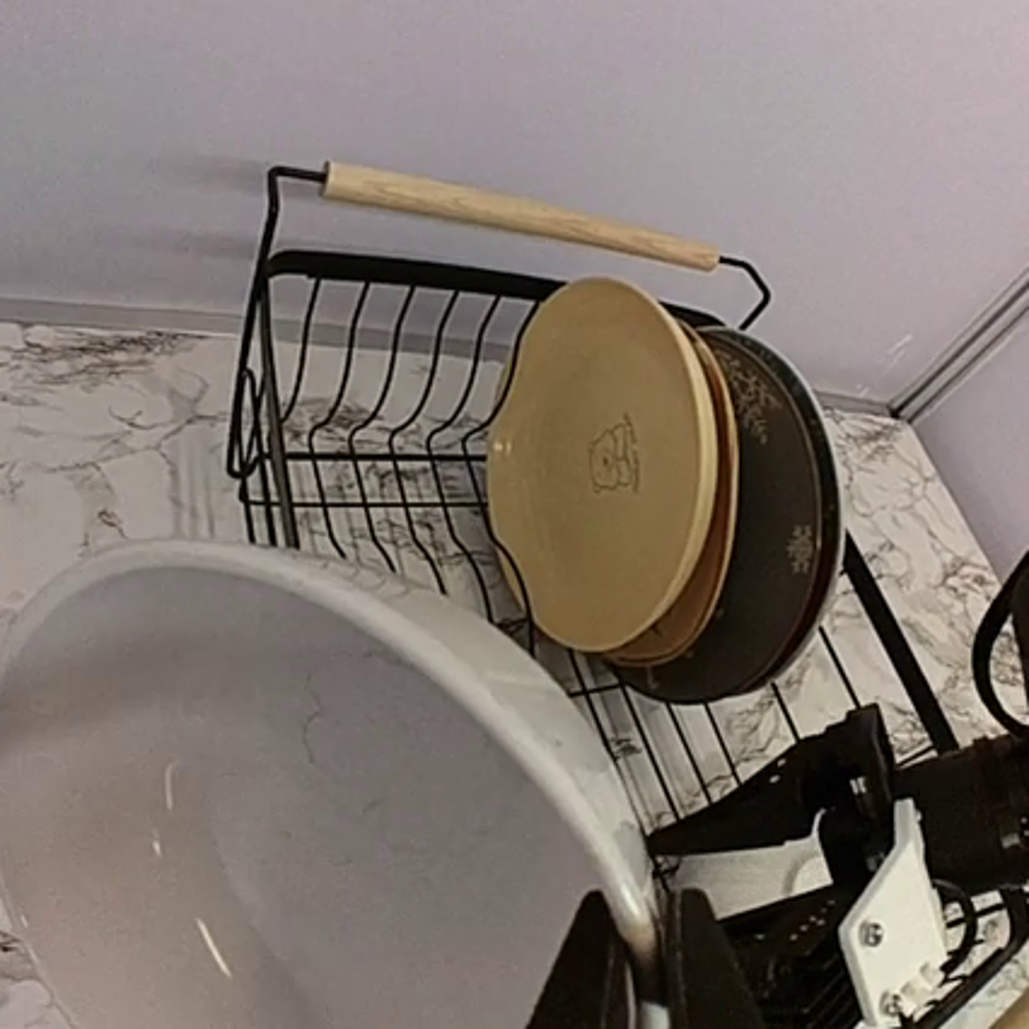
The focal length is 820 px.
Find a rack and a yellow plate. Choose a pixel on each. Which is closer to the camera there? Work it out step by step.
Rack: pixel (373, 356), depth ≈ 56.8 cm
Yellow plate: pixel (605, 460), depth ≈ 44.8 cm
Depths: 44.8 < 56.8
Closer: yellow plate
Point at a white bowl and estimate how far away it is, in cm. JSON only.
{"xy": [303, 820], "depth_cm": 13.8}
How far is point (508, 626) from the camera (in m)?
0.49
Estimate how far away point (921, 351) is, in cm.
91.6
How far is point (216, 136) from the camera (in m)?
0.42
